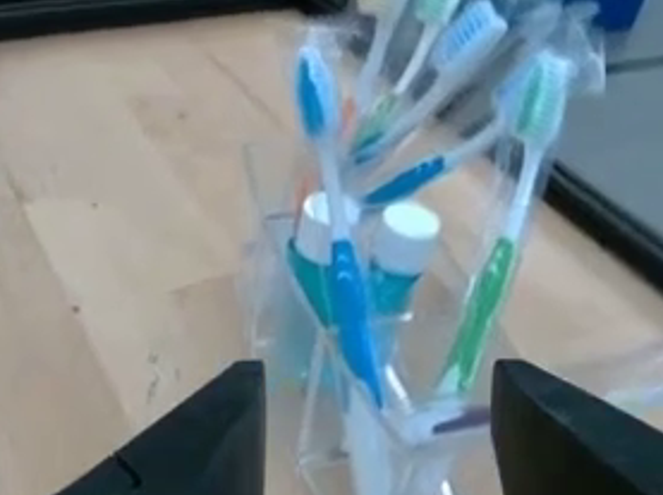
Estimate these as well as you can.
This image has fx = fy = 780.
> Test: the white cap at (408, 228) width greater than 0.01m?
yes
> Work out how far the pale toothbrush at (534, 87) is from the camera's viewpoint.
0.267m
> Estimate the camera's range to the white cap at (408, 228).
0.296m
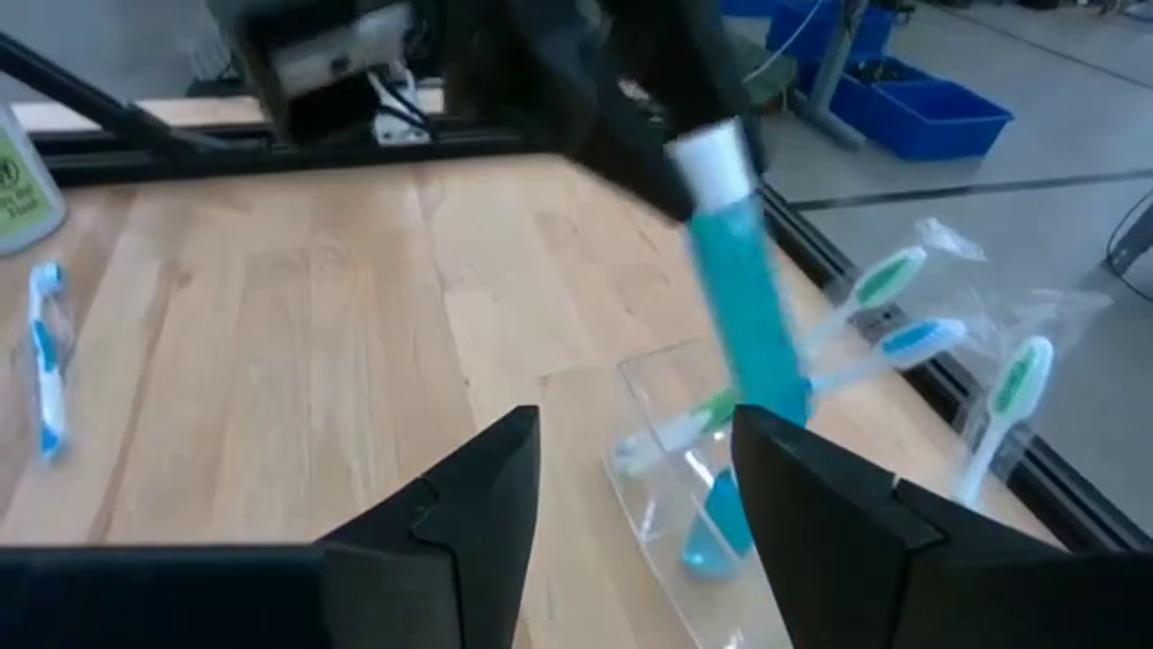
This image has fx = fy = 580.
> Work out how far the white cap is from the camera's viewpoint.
0.155m
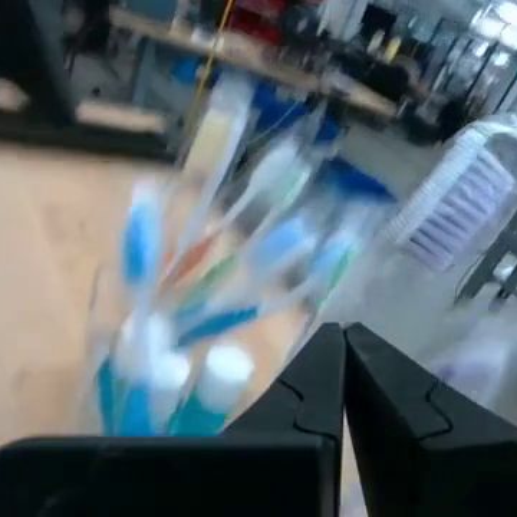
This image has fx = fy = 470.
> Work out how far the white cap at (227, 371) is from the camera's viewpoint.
0.205m
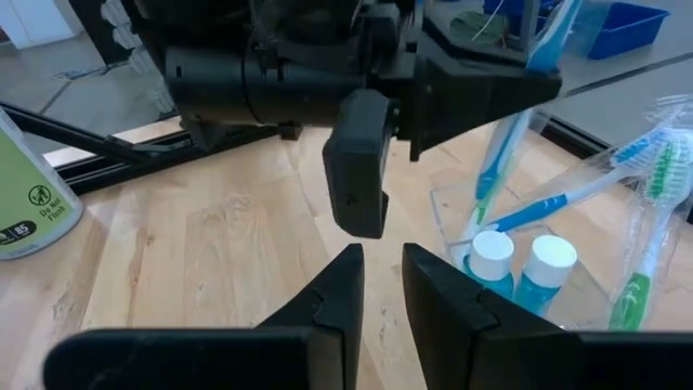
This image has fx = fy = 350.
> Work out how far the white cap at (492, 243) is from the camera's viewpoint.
0.201m
